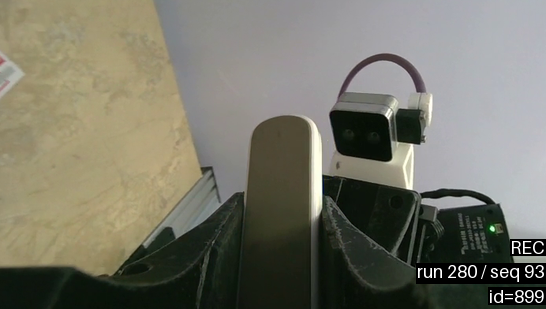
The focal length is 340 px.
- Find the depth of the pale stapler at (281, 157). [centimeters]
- 12.2 cm
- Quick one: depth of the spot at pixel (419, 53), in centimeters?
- 61.7 cm
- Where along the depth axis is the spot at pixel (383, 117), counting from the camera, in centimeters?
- 20.5 cm
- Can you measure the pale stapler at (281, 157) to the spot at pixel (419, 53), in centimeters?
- 59.8 cm
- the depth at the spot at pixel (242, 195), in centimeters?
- 13.9 cm
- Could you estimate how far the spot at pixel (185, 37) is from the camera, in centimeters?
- 68.8 cm
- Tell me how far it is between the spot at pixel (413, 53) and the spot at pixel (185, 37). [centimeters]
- 45.1 cm
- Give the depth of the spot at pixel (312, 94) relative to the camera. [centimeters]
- 68.7 cm
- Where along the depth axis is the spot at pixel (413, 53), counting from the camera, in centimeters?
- 61.8 cm
